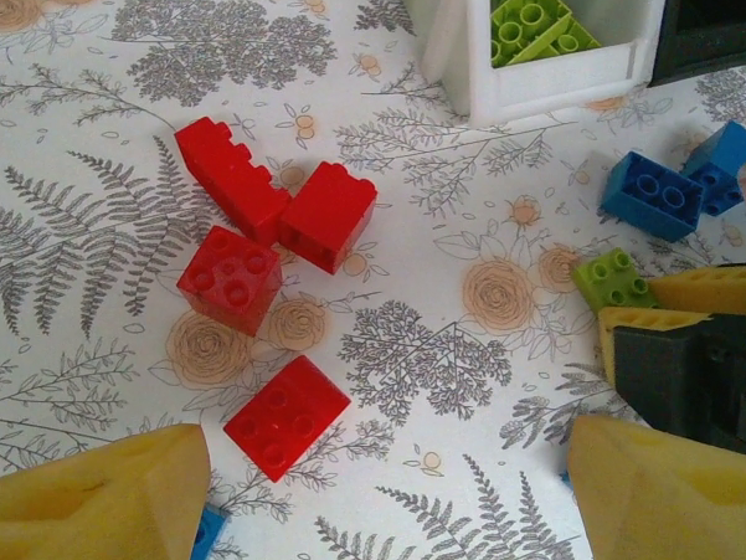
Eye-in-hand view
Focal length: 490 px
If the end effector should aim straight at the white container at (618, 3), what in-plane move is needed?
138 millimeters right, then 89 millimeters up
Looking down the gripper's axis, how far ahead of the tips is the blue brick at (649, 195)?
191 millimeters
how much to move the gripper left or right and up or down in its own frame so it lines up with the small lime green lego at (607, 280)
120 millimeters right, then 46 millimeters down
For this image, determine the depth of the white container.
281 millimeters
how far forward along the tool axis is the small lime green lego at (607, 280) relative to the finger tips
160 millimeters
